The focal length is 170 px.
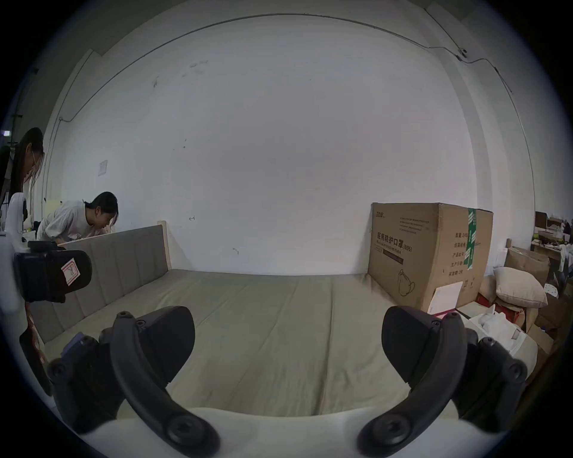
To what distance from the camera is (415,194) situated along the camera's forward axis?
40.58 inches

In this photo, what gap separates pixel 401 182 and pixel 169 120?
1904mm

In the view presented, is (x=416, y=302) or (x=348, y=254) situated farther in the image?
(x=348, y=254)

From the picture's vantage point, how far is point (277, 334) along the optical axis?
53.7 centimetres

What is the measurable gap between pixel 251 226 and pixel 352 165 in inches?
31.06

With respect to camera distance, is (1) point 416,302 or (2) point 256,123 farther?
(2) point 256,123

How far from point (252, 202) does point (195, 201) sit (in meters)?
0.432

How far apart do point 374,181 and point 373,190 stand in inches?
2.72

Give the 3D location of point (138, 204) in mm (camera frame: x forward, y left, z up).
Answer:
(1096, 1284, 219)

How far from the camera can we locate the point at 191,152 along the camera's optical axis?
3.413ft

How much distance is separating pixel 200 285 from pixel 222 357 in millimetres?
606

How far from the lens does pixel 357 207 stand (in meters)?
1.064

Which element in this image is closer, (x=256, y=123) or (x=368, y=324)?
(x=368, y=324)

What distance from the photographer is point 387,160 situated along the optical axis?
1.006 metres

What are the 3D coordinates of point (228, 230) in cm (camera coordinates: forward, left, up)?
(110.6, 39.5, -0.9)

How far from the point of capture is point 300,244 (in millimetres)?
1105

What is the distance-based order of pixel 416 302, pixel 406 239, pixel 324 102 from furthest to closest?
pixel 324 102 > pixel 406 239 > pixel 416 302

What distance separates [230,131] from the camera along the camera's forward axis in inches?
39.98

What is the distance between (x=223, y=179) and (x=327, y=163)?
69.7 cm

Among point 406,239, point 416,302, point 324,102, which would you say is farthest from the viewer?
point 324,102

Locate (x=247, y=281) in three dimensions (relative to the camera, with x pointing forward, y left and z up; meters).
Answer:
(1.001, 0.243, -0.326)

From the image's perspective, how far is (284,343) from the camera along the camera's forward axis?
1.612 feet

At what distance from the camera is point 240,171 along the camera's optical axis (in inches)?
41.49
